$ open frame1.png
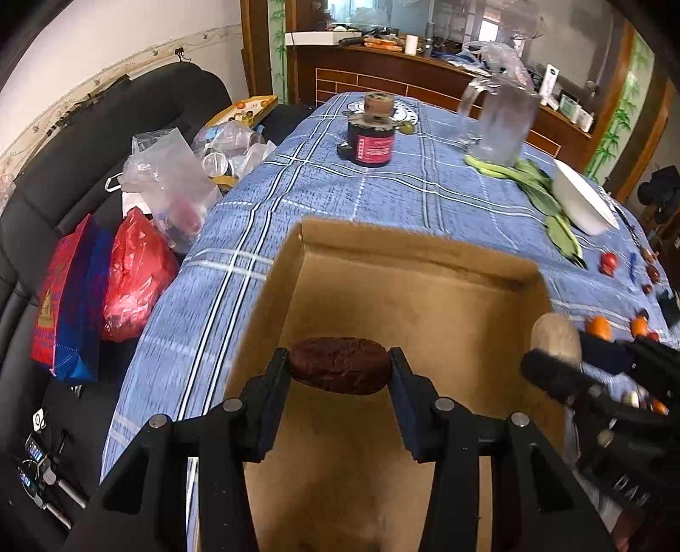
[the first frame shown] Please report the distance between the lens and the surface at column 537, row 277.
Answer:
170 millimetres
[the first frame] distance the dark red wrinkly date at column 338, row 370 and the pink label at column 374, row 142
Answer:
254 millimetres
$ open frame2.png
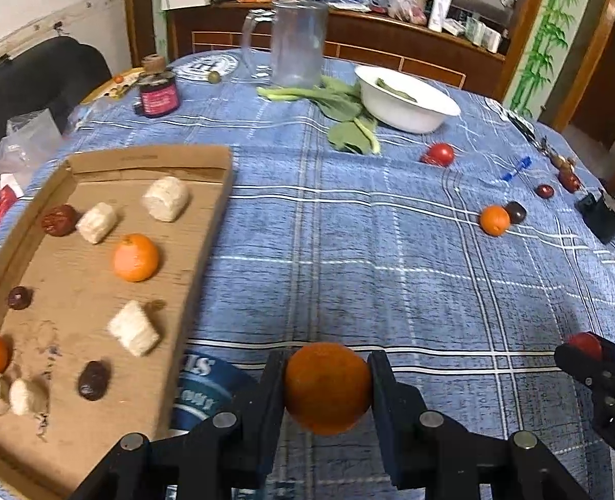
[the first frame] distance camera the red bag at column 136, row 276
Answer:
401 millimetres
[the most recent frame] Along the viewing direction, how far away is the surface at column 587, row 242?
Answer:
293 millimetres
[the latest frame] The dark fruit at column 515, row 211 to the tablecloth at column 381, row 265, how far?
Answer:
180 millimetres
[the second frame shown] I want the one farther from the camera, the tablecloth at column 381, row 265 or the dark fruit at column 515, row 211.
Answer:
the dark fruit
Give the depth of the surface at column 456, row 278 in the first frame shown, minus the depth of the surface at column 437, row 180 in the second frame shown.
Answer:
-121 millimetres
